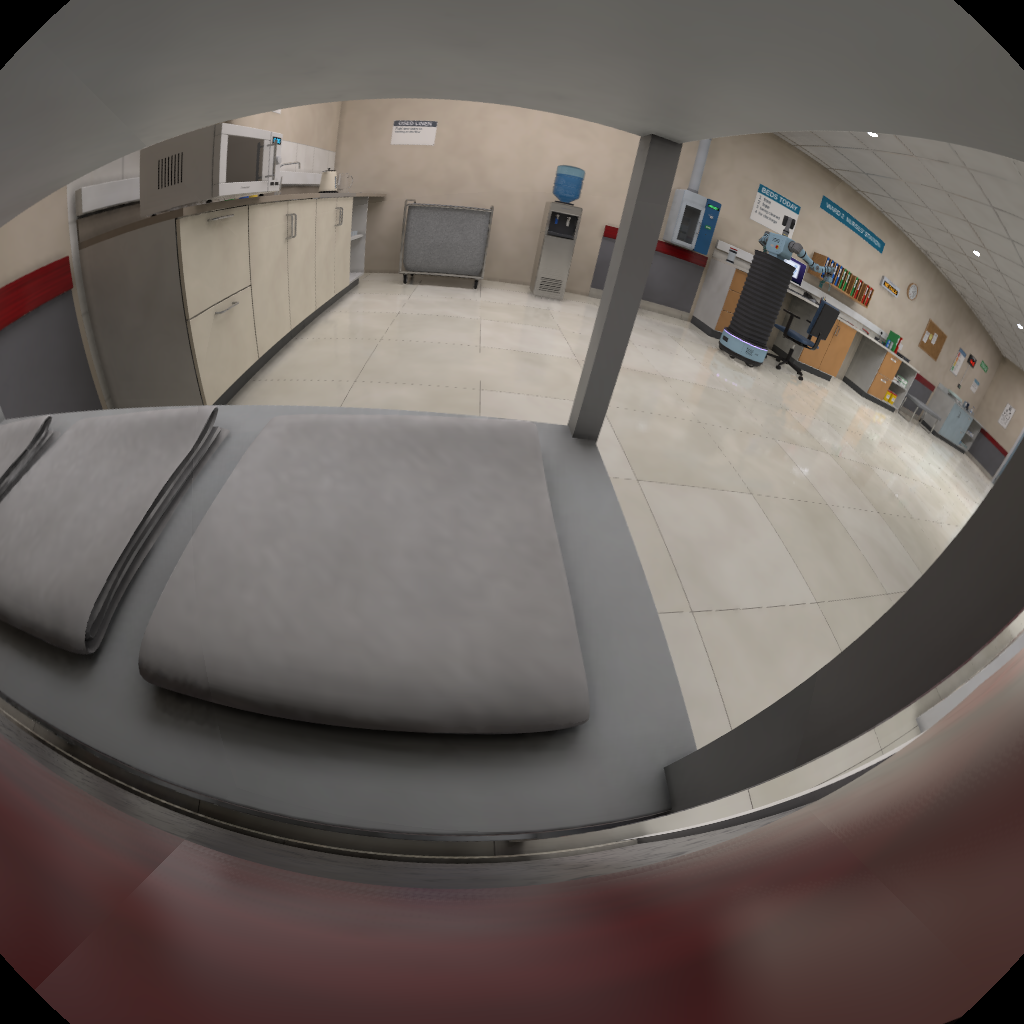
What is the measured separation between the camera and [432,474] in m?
0.333

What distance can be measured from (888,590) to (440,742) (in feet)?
6.865

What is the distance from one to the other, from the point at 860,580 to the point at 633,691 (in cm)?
180.0

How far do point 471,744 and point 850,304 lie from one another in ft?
22.682

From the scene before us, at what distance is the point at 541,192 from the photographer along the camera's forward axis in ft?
10.670

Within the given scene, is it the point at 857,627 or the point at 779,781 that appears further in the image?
the point at 857,627

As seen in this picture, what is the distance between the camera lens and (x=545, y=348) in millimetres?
2440

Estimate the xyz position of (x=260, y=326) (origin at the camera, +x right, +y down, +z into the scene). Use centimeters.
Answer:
(-120.8, -89.1, 155.8)

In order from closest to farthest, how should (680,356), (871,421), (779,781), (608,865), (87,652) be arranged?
(87,652), (608,865), (779,781), (680,356), (871,421)

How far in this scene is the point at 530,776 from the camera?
19.0 centimetres

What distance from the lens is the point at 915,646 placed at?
0.073 m

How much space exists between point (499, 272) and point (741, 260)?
291.6 cm

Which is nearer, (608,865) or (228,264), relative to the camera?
(608,865)

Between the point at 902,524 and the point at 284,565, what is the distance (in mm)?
3084

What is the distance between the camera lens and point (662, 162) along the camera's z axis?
0.246 meters

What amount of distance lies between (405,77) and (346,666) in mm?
390

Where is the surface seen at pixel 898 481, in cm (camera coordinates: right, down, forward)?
(320.8, -25.3, 229.6)

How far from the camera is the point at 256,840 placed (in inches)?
14.58

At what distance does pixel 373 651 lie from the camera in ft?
0.677

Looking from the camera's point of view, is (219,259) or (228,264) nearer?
(219,259)

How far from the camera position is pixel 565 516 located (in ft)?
1.148

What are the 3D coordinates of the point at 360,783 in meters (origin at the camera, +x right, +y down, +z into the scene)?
(-0.079, 0.142, 0.171)

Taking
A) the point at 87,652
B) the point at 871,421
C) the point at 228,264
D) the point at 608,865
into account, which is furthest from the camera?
the point at 871,421
